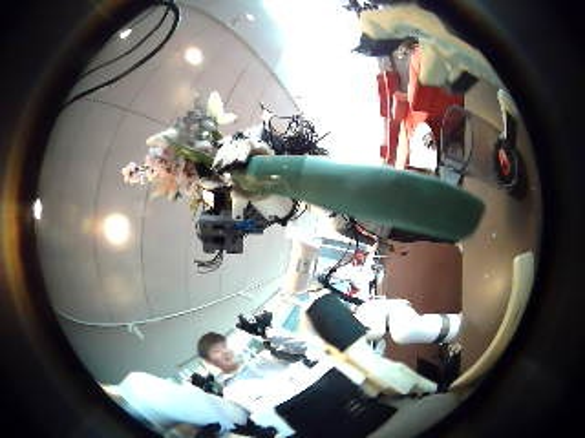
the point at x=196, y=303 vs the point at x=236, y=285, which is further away The point at x=236, y=285.
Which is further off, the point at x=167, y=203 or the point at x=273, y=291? The point at x=273, y=291.
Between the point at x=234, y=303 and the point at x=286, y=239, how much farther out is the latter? Roughly 151 centimetres.
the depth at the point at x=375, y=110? Roughly 333 centimetres.
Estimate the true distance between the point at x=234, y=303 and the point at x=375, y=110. Roughly 652 centimetres.
